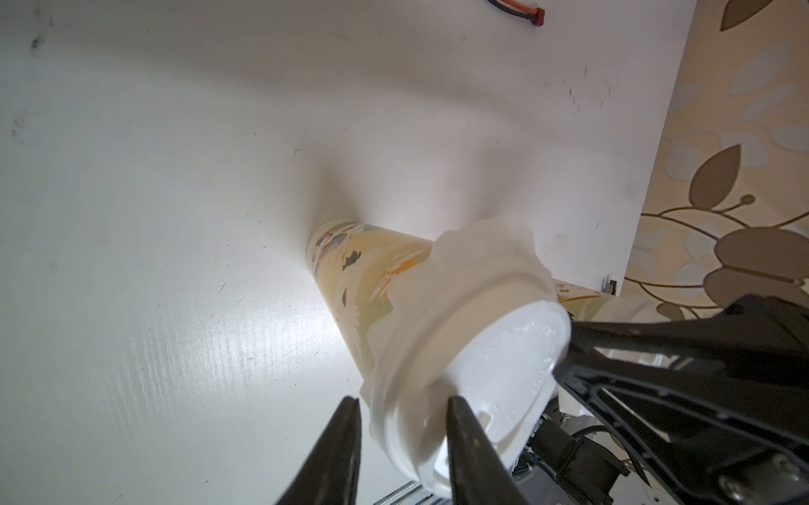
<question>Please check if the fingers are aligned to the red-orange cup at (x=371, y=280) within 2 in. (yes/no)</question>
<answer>Yes</answer>
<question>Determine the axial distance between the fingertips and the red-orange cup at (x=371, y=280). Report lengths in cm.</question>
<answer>It's 5.3 cm.</answer>
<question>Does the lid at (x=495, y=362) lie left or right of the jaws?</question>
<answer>My answer: right.</answer>
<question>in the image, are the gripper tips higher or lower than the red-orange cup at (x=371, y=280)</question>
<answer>The gripper tips are lower in the image.</answer>
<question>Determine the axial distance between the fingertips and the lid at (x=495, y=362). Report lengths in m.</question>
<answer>Around 0.013 m to go.</answer>
